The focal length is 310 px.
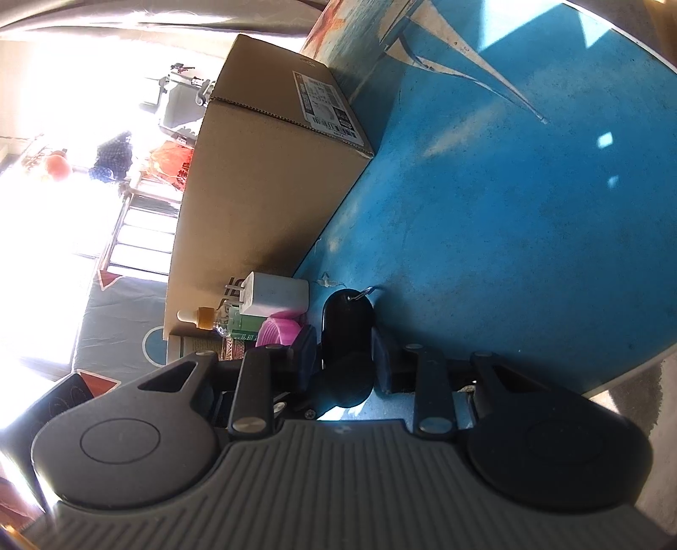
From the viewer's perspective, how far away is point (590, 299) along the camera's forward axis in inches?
3.17

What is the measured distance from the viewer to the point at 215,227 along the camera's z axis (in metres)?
0.223

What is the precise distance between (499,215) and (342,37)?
331 mm

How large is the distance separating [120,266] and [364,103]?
1.752 metres

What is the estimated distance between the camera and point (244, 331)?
27.8 cm

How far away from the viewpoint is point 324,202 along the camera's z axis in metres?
0.232

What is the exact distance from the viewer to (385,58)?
0.221 meters

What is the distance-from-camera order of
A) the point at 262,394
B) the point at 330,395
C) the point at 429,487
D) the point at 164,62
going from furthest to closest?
the point at 164,62 → the point at 330,395 → the point at 262,394 → the point at 429,487

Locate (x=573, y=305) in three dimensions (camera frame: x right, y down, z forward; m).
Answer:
(0.077, 0.015, 0.085)

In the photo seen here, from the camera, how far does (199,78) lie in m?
1.456

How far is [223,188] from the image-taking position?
0.651 ft

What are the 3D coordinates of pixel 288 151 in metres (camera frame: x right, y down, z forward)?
(-0.035, -0.068, 0.190)

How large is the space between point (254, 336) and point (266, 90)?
21.2 centimetres

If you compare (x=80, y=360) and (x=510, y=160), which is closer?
(x=510, y=160)

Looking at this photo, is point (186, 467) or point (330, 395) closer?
point (186, 467)

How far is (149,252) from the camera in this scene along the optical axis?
1612 mm

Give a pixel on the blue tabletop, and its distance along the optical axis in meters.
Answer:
[508, 212], 0.116 meters

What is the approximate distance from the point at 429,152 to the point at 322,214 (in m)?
0.104

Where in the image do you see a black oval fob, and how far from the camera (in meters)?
(347, 325), 0.139 meters
